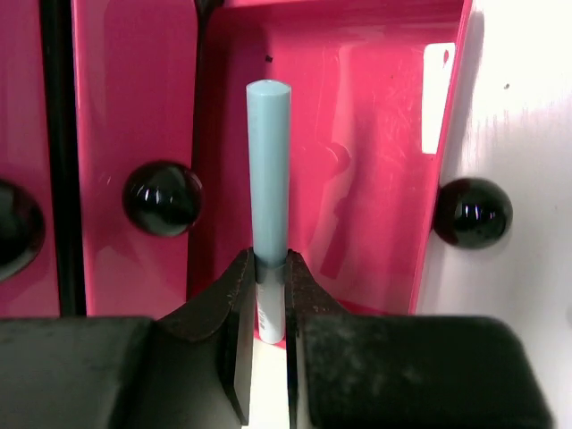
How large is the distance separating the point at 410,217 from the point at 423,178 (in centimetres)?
2.0

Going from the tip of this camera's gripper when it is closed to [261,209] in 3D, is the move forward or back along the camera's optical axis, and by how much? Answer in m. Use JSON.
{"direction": "back", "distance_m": 0.030}

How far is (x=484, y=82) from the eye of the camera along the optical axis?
0.15m

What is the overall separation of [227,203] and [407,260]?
0.11 m

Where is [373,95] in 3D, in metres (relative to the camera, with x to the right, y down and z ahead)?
(0.041, -0.058, 0.169)

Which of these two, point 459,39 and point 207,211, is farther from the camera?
point 207,211

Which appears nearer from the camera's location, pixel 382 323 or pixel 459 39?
pixel 382 323

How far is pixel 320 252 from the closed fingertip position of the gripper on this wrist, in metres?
0.06

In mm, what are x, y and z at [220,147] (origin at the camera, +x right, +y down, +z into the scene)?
(-42, -41, 215)

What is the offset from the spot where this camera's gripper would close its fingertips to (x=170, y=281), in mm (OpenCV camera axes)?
(-50, 13, 18)

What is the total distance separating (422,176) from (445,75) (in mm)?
46

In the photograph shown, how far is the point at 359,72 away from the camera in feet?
0.55

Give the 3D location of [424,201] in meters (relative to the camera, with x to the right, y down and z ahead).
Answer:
(0.066, -0.006, 0.169)

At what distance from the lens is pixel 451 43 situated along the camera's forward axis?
0.15 meters

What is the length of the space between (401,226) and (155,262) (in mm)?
120

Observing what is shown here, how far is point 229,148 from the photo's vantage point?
213 millimetres

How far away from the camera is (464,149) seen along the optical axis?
16.1 cm

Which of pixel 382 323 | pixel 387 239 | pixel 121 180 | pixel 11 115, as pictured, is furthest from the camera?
pixel 387 239

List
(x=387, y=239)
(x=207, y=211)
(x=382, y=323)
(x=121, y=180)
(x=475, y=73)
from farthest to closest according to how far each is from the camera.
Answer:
1. (x=207, y=211)
2. (x=387, y=239)
3. (x=475, y=73)
4. (x=121, y=180)
5. (x=382, y=323)

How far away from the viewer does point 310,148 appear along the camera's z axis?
7.50 inches

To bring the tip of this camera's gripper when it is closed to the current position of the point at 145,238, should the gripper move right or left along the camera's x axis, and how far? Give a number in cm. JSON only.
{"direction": "left", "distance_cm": 5.4}

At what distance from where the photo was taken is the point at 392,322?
0.03 m

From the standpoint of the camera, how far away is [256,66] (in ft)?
0.63

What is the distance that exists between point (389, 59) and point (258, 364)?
0.709 ft

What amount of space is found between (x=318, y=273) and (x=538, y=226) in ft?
0.36

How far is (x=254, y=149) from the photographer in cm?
10.7
